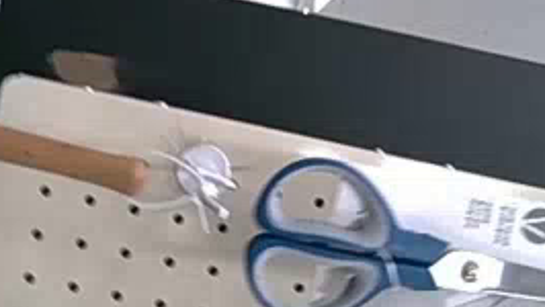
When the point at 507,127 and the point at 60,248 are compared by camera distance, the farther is the point at 507,127.
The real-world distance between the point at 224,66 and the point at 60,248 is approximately 5 inches.
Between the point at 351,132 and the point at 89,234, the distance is 6 inches.
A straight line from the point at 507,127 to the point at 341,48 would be 4 inches long.
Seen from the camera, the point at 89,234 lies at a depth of 9 inches.
